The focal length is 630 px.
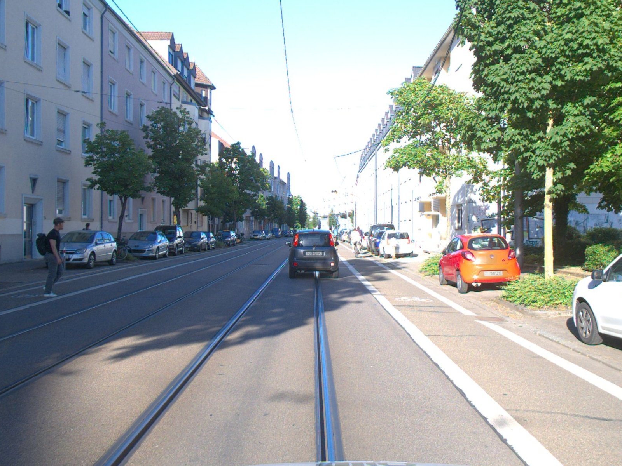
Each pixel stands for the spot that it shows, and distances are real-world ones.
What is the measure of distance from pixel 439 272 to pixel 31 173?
17951mm

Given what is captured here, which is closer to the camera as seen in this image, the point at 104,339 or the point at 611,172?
the point at 104,339

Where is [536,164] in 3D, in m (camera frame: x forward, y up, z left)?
(13.34, 1.41, -4.86)

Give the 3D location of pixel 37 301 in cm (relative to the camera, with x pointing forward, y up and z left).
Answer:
(1361, -139, 584)

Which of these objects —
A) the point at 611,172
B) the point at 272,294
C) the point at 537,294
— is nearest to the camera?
the point at 537,294

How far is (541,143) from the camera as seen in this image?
13.1m

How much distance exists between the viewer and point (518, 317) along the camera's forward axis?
1180 cm

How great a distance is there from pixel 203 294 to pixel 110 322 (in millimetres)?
4089

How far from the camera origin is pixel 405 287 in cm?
1690

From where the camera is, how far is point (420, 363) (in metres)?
7.18

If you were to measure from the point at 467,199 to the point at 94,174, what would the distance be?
20.3m

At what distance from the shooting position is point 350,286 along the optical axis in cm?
1664

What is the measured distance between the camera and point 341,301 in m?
13.3

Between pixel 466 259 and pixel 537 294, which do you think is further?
pixel 466 259

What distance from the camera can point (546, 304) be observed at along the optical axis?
12223mm

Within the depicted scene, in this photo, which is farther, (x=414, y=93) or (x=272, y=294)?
(x=414, y=93)

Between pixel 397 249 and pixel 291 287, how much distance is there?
19058 millimetres

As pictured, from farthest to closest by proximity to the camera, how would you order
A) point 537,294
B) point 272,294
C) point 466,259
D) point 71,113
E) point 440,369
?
point 71,113, point 466,259, point 272,294, point 537,294, point 440,369

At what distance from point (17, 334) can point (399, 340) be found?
5.48 metres

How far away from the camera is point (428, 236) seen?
43.8 metres

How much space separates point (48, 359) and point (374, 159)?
73217mm

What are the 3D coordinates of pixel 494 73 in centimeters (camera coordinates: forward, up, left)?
(1250, 307, -369)

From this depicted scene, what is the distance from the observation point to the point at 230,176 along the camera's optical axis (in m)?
72.9
